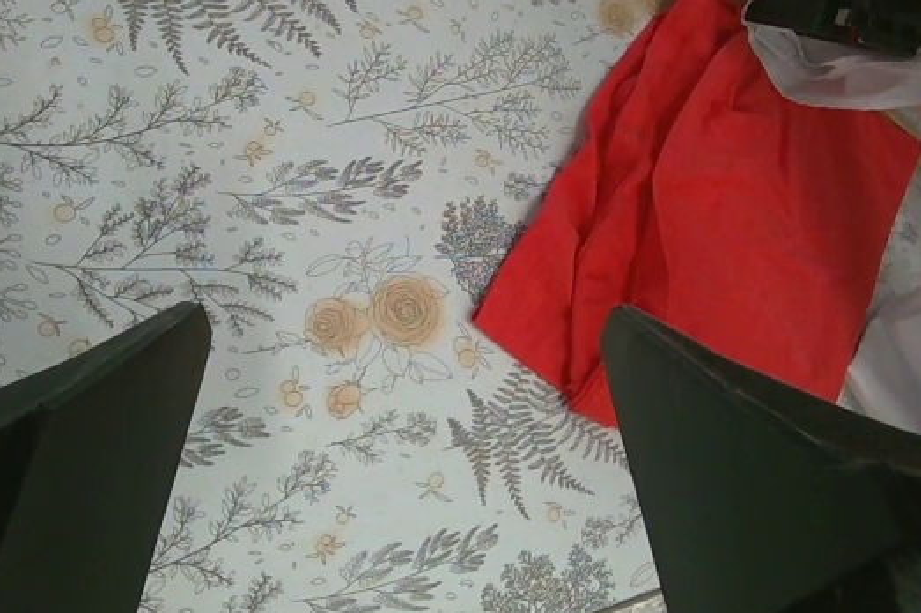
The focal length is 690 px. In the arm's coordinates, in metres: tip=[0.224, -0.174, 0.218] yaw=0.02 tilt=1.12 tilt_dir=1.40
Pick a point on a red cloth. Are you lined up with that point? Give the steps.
Red cloth: pixel (715, 206)
Spot straight below the gripper: (260, 352)
Error right in the picture ≈ 0.276 m
Error up in the picture ≈ 0.093 m
Picture right, in the arm's axes = (cos(yaw), sin(yaw)) = (cos(0.02), sin(0.02)) = (1.000, 0.020)
Picture up, in the arm's axes = (-sin(yaw), cos(yaw)) = (-0.020, 1.000)
Move = error right × picture right + error up × picture up = 0.276 × (1.000, 0.020) + 0.093 × (-0.020, 1.000) = (0.274, 0.099) m
Target = tip + move = (0.224, -0.174) + (0.274, 0.099) = (0.498, -0.075) m
Length of the move = √(0.274² + 0.099²) = 0.291 m
Lined up (within 0.02 m)? 0.291 ≥ 0.02, so no
